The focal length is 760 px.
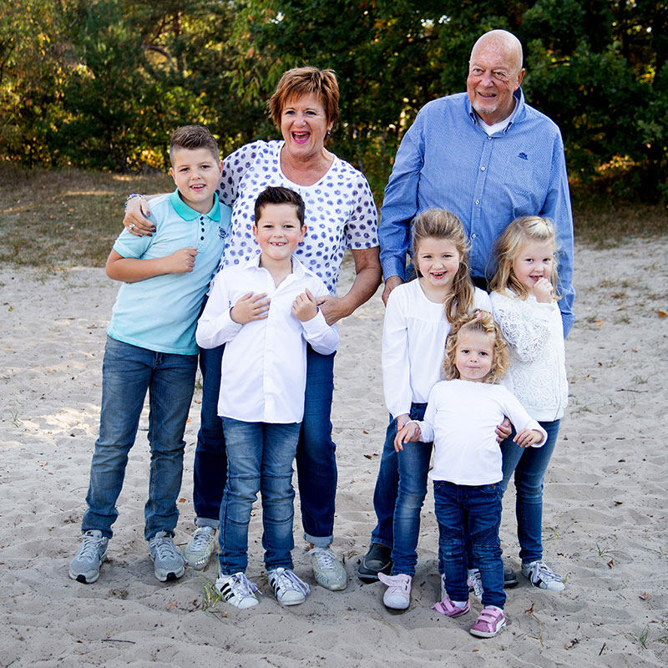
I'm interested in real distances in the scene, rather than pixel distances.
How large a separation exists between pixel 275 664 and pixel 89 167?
2004 cm

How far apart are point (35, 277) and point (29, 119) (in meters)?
12.4

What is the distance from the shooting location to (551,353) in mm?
3020

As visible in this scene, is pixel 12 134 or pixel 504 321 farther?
pixel 12 134

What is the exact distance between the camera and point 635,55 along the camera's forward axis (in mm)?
13133

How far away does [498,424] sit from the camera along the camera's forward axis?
285cm

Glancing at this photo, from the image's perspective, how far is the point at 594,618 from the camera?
120 inches

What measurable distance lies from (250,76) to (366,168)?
749 cm

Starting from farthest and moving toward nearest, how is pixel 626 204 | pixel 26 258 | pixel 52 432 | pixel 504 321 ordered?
pixel 626 204, pixel 26 258, pixel 52 432, pixel 504 321

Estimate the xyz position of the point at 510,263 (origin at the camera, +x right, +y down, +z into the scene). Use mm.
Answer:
(700, -280, 2996)

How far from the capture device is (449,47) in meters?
11.1

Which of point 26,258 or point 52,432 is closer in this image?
point 52,432

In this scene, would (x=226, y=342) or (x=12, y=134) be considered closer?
(x=226, y=342)

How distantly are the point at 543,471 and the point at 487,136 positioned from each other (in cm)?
142

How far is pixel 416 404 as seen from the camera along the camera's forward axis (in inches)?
118

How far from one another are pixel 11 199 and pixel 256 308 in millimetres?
14617

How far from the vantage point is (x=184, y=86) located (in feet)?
68.7

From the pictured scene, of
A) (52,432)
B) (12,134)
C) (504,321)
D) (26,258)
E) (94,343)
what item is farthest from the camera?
(12,134)

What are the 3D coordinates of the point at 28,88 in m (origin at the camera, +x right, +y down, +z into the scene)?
(-7.62, -6.12, 18.88)

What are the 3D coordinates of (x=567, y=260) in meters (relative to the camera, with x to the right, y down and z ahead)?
(0.99, -0.31, 3.21)

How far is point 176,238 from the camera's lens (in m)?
3.09

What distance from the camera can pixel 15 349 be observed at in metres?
6.90

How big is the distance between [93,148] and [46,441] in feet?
57.3
